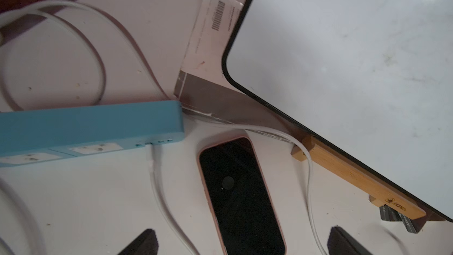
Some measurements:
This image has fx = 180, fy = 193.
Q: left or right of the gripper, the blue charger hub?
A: left
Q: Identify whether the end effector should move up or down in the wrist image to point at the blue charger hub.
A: up
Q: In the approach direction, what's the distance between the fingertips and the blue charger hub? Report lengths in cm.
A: about 6.1 centimetres
